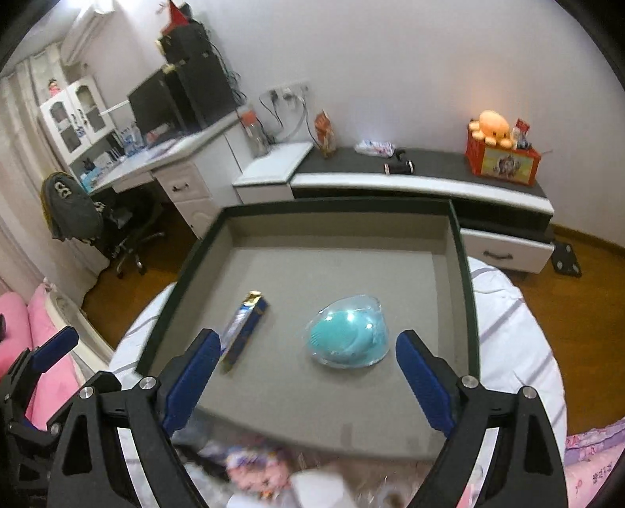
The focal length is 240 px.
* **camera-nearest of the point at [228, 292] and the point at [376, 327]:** point at [376, 327]
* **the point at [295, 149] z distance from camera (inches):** 46.9
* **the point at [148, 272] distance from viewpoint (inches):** 60.0
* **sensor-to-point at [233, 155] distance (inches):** 42.9
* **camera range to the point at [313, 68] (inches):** 35.5
